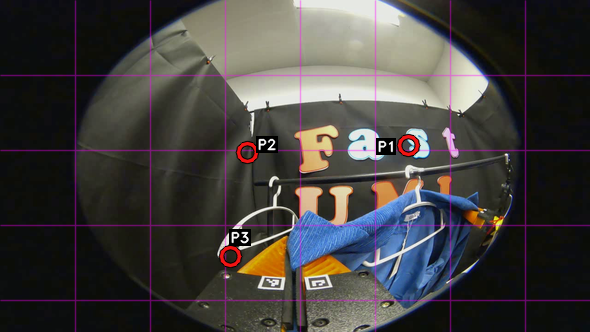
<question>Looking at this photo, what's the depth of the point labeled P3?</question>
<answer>The point labeled P3 sits about 542 millimetres away.</answer>
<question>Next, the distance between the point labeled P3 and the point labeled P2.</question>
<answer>Around 706 millimetres.</answer>
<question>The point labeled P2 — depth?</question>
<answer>Roughly 922 millimetres from the viewpoint.</answer>
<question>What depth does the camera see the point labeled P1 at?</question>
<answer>Somewhere near 729 millimetres.</answer>
